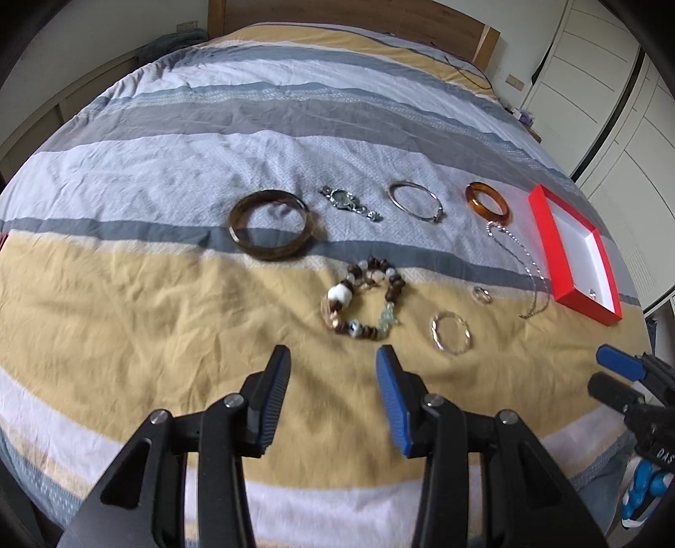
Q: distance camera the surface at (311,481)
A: The camera is 0.124 m from the surface at (311,481).
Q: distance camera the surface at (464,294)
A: The camera is 0.216 m from the surface at (464,294).
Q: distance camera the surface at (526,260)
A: The camera is 0.266 m from the surface at (526,260).
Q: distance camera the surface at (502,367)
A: The camera is 0.179 m from the surface at (502,367).
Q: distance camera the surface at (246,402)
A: The camera is 0.077 m from the surface at (246,402).
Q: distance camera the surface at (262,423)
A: The camera is 0.070 m from the surface at (262,423).
